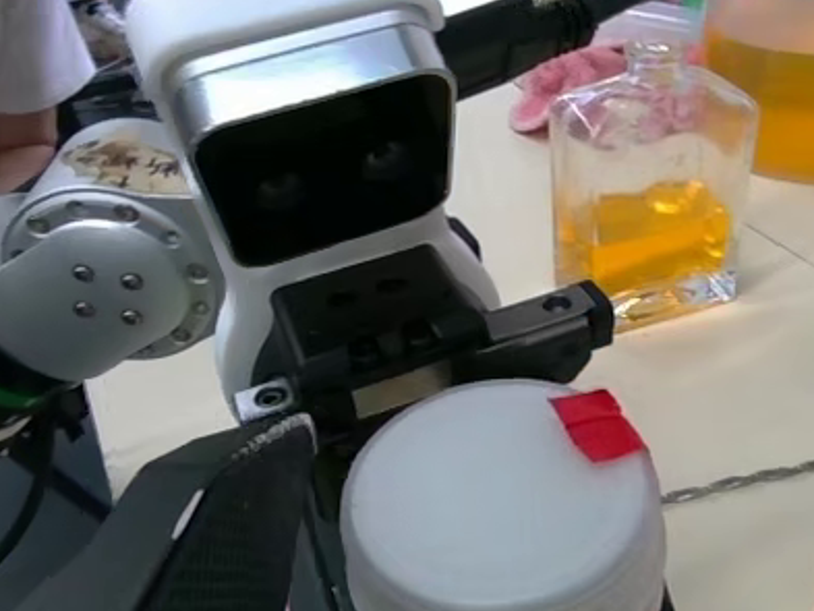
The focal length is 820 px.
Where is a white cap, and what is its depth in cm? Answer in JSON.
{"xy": [506, 556], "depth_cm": 9.6}
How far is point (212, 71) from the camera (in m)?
0.116
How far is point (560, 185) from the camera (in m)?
0.413
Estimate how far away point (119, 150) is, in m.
0.225
